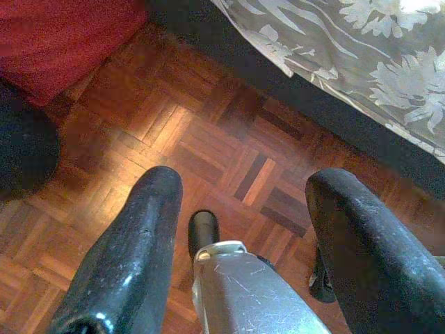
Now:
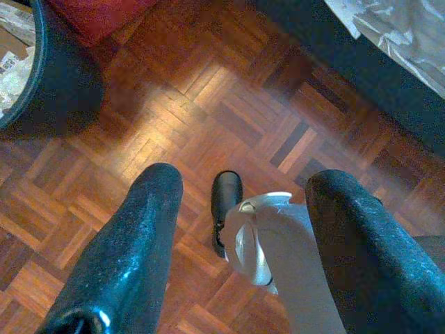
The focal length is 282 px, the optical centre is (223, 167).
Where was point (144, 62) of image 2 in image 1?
[100, 114]
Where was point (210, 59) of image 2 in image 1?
[163, 105]
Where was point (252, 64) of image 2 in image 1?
[204, 105]
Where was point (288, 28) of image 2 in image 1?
[233, 69]
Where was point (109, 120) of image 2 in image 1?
[69, 175]
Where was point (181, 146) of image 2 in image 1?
hidden
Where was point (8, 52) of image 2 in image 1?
out of view
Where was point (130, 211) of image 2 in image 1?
on the gripper
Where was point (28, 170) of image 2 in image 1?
out of view
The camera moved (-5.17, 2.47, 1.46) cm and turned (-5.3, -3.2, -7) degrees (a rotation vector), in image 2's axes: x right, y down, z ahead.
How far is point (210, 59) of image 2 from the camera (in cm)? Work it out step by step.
Match in image 1: (163, 105)
Lens distortion: small
Corrected for the turn = (163, 105) rotated by (5.3, 3.2, 7) degrees = (188, 72)
Disparity in x = 188 − 210 = -22 px
Pixels from centre = 188 − 223 = -35 px
Depth = (focal length × move right − pixels from centre × move ahead) / disparity = (282 × (-5.17) − (-35) × 1.46) / (-22) = (-1457.94 − (-51.1)) / (-22) = -1406.84 / (-22) = 63.9 cm
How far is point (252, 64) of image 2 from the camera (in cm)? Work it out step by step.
Match in image 1: (204, 105)
Lens distortion: small
Corrected for the turn = (204, 105) rotated by (5.3, 3.2, 7) degrees = (229, 76)
Disparity in x = 229 − 252 = -23 px
Pixels from centre = 229 − 223 = 6 px
Depth = (focal length × move right − pixels from centre × move ahead) / disparity = (282 × (-5.17) − 6 × 1.46) / (-23) = (-1457.94 − 8.76) / (-23) = -1466.7 / (-23) = 63.8 cm
